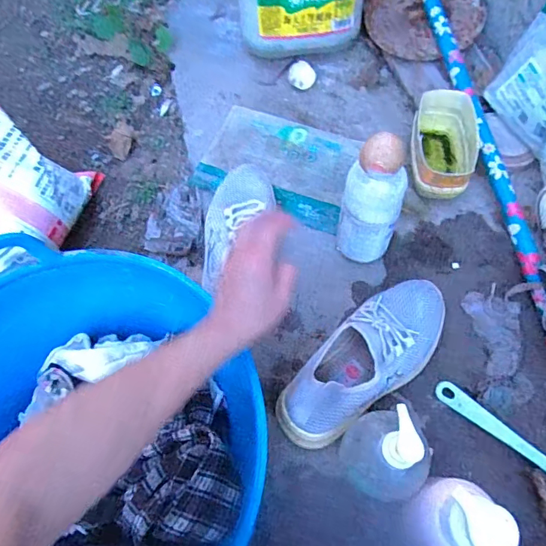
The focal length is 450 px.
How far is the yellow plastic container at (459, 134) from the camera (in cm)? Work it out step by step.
Opposite edges: (444, 89), (444, 199)
Actual size across the view ~ 15.2 cm
Apparent size = 199 - 89 = 110 px
Depth = focal length * actual size / apparent size = 450 * 15.2 / 110 = 62.2 cm
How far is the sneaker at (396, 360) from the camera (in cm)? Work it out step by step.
Opposite edges: (284, 433), (440, 291)
Actual size across the view ~ 23.0 cm
Apparent size = sqrt((440 - 284)**2 + (433 - 291)**2) = 211 px
Depth = focal length * actual size / apparent size = 450 * 23.0 / 211 = 49.1 cm
